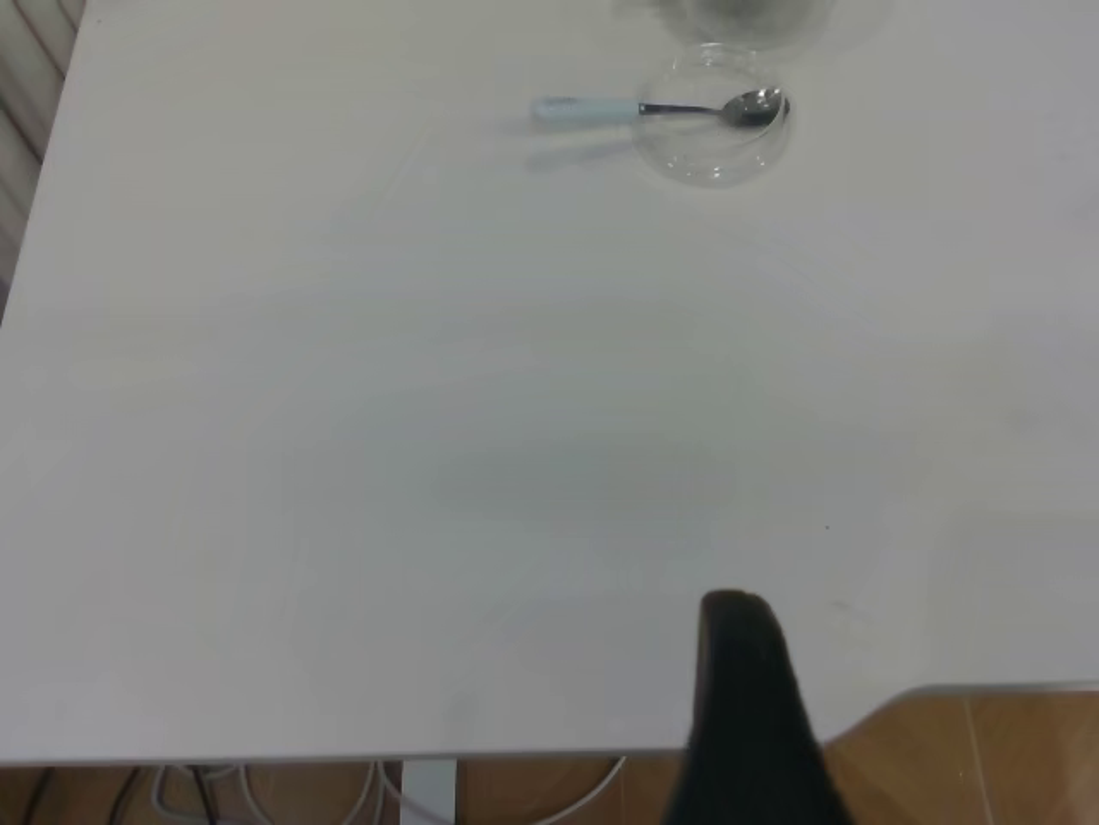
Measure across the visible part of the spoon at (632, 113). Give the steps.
Actual size ≈ 13.9 cm
Edge pixels: (534, 117), (788, 107)
Size in pixels = sqrt((788 - 534)^2 + (117 - 107)^2) = 254 px
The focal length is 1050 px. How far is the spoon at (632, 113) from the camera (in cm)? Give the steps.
Depth = focal length * actual size / size in pixels = 1050 * 13.9 / 254 = 57.5 cm
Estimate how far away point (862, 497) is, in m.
0.484
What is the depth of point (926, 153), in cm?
56.4
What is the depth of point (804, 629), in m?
0.459
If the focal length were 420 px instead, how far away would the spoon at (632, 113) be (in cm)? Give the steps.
Depth = focal length * actual size / size in pixels = 420 * 13.9 / 254 = 23.0 cm
